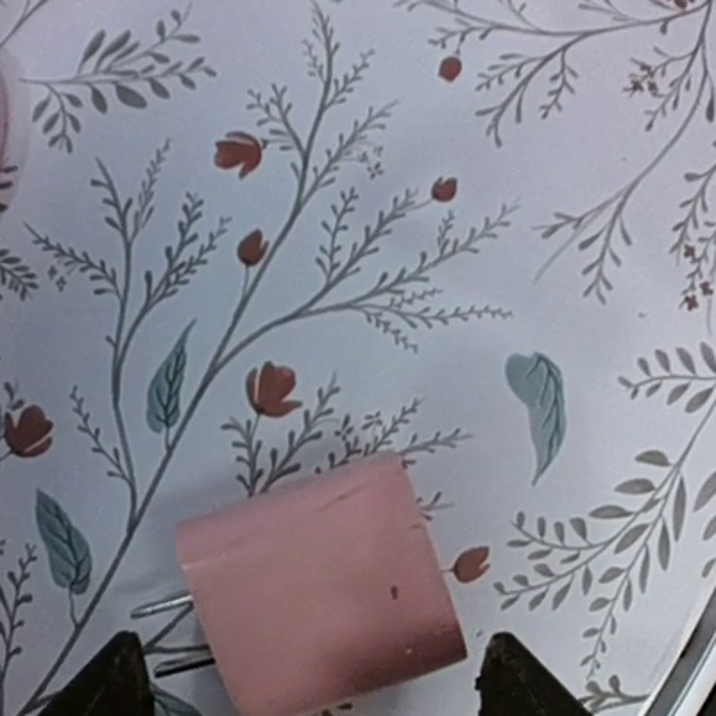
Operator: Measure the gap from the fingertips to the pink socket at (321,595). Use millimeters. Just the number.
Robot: 13
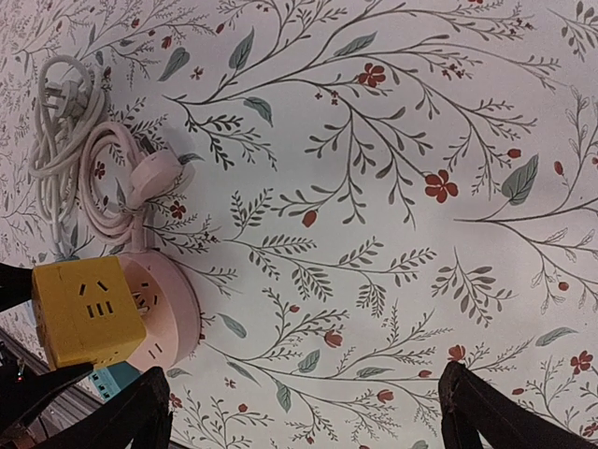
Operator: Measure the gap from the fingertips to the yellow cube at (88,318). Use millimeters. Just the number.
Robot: 131
